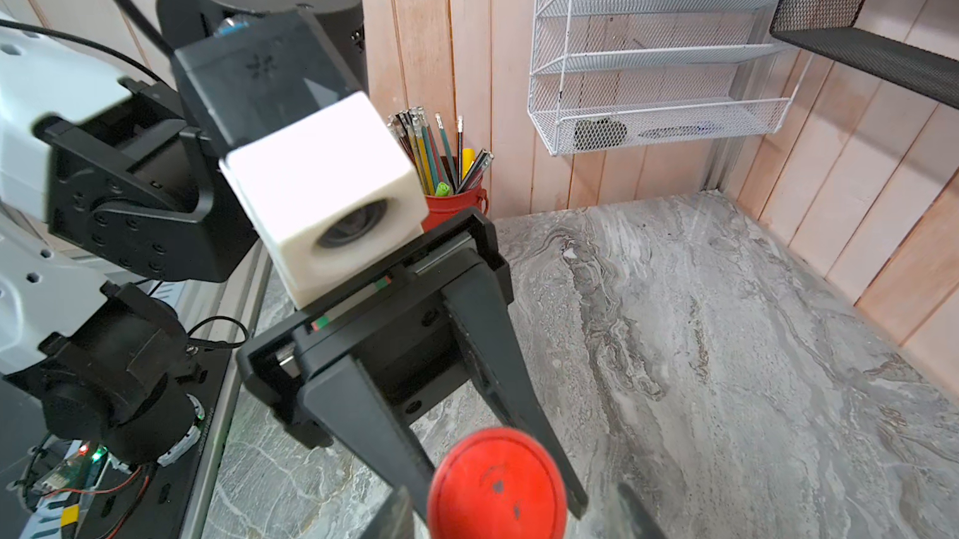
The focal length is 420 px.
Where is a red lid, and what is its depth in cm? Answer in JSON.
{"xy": [498, 506], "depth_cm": 9.8}
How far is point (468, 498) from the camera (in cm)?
9.9
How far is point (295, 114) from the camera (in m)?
0.089
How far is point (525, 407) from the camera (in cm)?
14.2
